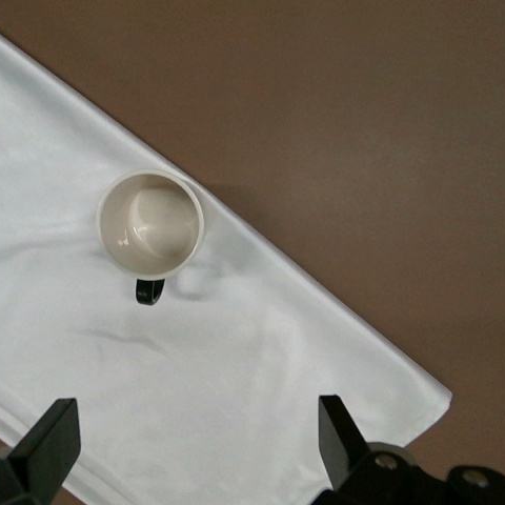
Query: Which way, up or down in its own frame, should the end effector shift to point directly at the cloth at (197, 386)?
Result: In the end effector's frame, the vertical direction toward the cloth at (197, 386) is down.
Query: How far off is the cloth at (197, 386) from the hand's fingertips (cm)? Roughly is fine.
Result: The distance from the fingertips to the cloth is 23cm.
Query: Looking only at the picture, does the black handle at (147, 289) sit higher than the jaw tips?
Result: Yes.
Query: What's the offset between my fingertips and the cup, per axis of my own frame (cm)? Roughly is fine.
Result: The gripper-frame move from the fingertips to the cup is 5cm left, 7cm up and 21cm forward.
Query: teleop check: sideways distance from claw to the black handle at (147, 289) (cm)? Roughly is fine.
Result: Lining my fingers up with the black handle at (147, 289) takes a sideways move of 6cm left.
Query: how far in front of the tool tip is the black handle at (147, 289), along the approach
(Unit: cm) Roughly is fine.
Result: Depth-wise, along the approach, the black handle at (147, 289) lies in front of the fingers by 20cm.
